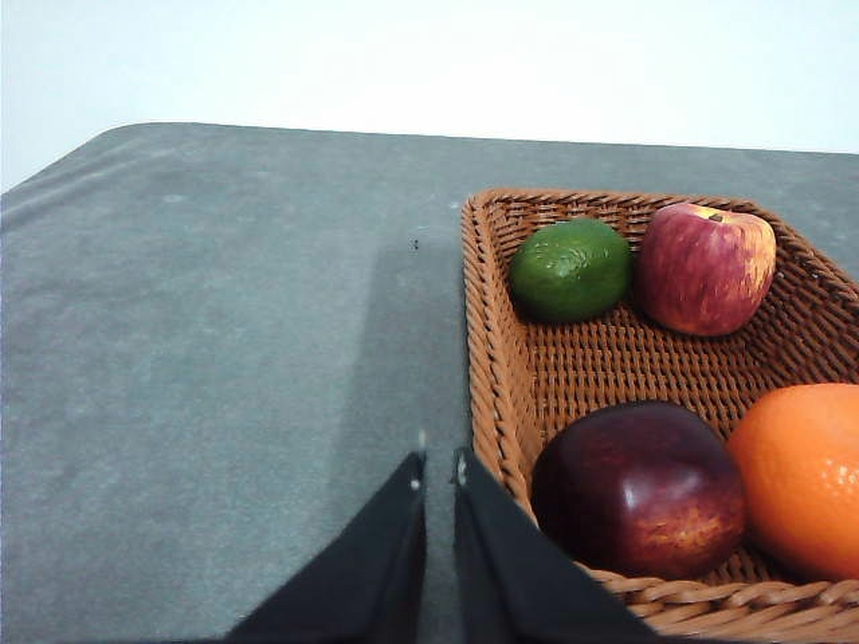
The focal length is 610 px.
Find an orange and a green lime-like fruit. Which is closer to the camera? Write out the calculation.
Orange: pixel (805, 475), depth ≈ 20.1 cm
Green lime-like fruit: pixel (571, 269), depth ≈ 33.0 cm
Compare the depths: 20.1 < 33.0
Answer: orange
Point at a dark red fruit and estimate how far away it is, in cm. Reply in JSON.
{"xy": [643, 487], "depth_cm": 18.8}
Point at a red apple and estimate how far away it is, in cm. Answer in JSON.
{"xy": [705, 266], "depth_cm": 31.9}
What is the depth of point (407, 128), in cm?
70.8
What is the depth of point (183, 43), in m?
0.660
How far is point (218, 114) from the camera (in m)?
0.700
